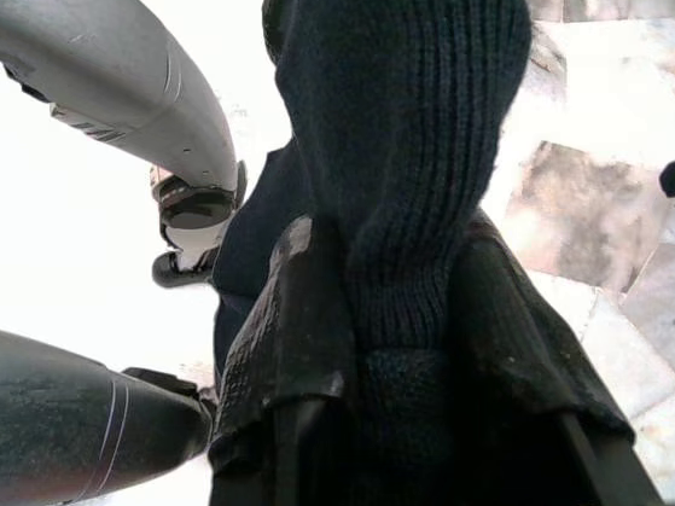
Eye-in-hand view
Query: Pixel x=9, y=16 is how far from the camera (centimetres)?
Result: 22.9 cm
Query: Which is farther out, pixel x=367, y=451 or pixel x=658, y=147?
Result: pixel x=658, y=147
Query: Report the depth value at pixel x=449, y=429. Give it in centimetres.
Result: 6.1 cm
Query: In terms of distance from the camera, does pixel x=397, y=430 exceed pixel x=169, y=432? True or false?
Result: false
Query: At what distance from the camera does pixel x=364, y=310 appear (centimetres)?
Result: 6.4 cm
